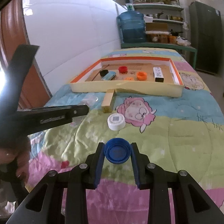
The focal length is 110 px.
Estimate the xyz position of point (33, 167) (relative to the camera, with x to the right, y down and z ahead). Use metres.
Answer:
(-0.154, 0.102, 0.141)

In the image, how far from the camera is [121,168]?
12.5 cm

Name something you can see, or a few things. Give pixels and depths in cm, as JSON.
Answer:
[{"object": "white cap", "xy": [116, 121], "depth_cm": 17.2}, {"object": "quilt", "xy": [180, 137], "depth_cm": 13.6}, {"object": "blue cap", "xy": [117, 152], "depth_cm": 10.8}, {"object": "gold box", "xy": [109, 101], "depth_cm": 21.0}]

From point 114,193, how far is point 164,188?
3.22 inches

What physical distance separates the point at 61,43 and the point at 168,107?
438mm

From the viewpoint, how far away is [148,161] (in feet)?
0.261

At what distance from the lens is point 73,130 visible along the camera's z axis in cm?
19.3

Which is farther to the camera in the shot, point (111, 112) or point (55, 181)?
point (111, 112)

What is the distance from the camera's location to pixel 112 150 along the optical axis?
111mm

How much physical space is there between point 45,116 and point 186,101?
0.251m

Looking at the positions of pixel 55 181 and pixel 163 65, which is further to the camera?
pixel 163 65

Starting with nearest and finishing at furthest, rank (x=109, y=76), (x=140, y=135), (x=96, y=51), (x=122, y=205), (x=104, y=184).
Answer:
(x=122, y=205)
(x=104, y=184)
(x=140, y=135)
(x=109, y=76)
(x=96, y=51)

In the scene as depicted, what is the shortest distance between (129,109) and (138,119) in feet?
0.106

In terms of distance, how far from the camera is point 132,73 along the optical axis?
1.031 feet

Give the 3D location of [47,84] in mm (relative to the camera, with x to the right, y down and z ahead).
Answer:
(-229, -101, 317)

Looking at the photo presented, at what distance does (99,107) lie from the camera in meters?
0.227

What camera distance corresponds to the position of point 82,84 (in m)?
0.272

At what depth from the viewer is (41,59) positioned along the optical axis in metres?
0.270
